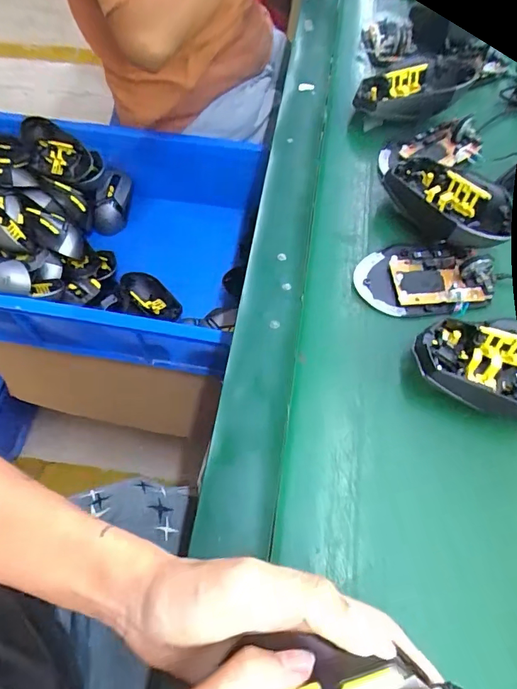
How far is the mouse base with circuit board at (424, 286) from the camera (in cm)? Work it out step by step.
Edge pixels: (352, 281), (496, 278)
Real size ≈ 11.7 cm
Size in pixels = √((496 − 352)² + (281 − 278)²) = 144 px
Focal length ≈ 430 px
Depth = focal length × real size / size in pixels = 430 × 11.7 / 144 = 34.9 cm
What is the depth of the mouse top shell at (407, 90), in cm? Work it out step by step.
Edge pixels: (353, 109), (475, 69)
Real size ≈ 13.3 cm
Size in pixels = √((475 − 353)² + (109 − 69)²) = 128 px
Depth = focal length × real size / size in pixels = 430 × 13.3 / 128 = 44.7 cm
